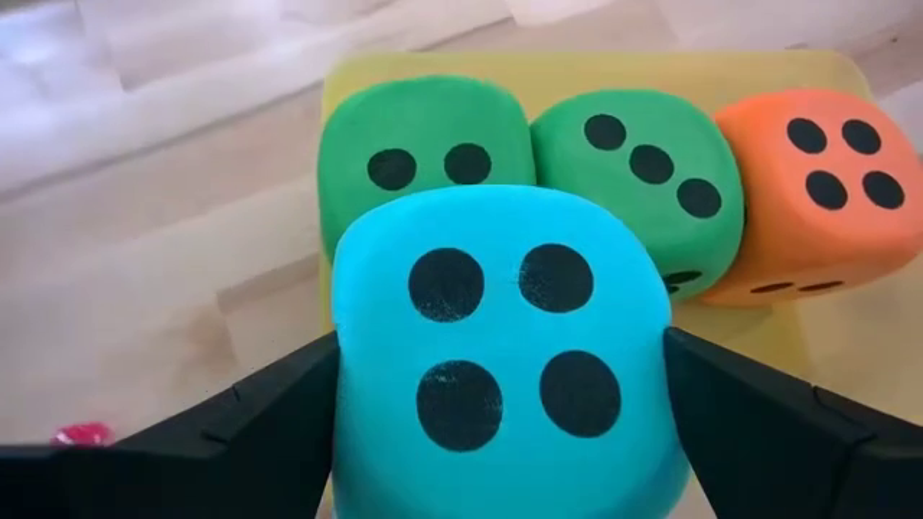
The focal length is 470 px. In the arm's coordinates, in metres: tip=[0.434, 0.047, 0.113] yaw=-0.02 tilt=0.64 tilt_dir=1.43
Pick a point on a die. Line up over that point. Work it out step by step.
Die: pixel (496, 359)
Going straight down, the gripper lands at: (508, 344)
Offset right in the picture ≈ -0.006 m
Offset up in the picture ≈ -0.005 m
Picture right, in the arm's axes = (cos(yaw), sin(yaw)) = (cos(-0.02), sin(-0.02)) = (1.000, -0.020)
Picture up, in the arm's axes = (-sin(yaw), cos(yaw)) = (0.020, 1.000)
Move = offset right × picture right + offset up × picture up = -0.006 × (1.000, -0.020) + (-0.005) × (0.020, 1.000) = (-0.006, -0.005) m
New position = tip + move = (0.434, 0.047) + (-0.006, -0.005) = (0.428, 0.042) m
Distance to move = √((-0.006)² + (-0.005)²) = 0.008 m
Lined up already (within 0.02 m)? 0.008 < 0.02, so yes
